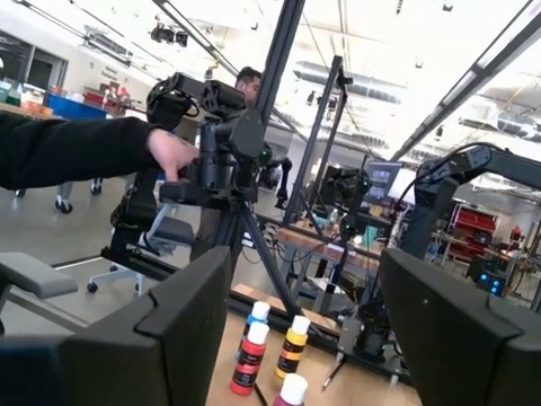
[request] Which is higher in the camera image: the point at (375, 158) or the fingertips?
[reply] The point at (375, 158).
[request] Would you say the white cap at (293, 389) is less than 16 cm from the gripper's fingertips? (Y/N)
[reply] N.
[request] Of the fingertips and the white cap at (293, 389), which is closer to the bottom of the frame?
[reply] The white cap at (293, 389).
